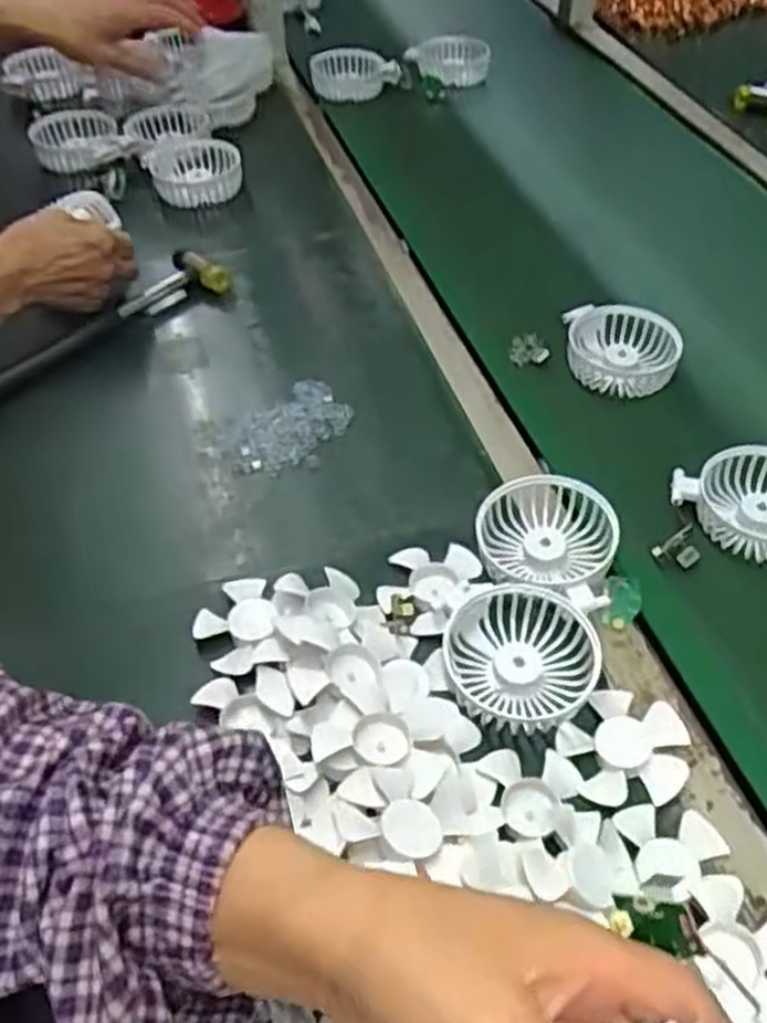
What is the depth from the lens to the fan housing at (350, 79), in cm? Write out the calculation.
Opposite edges: (309, 76), (402, 76)
Physical size parallel to the image plane: about 11.7 cm
Size in the image = 402 - 309 = 93 px
Focal length: about 890 px
Depth = focal length * physical size / size in the image = 890 * 11.7 / 93 = 112.0 cm
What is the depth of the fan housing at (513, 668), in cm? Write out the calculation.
Opposite edges: (442, 657), (602, 657)
Physical size parallel to the image plane: about 9.3 cm
Size in the image = 602 - 442 = 160 px
Depth = focal length * physical size / size in the image = 890 * 9.3 / 160 = 51.7 cm
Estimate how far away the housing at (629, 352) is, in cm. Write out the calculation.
Opposite edges: (565, 352), (683, 352)
Physical size parallel to the image plane: about 9.7 cm
Size in the image = 683 - 565 = 118 px
Depth = focal length * physical size / size in the image = 890 * 9.7 / 118 = 73.2 cm
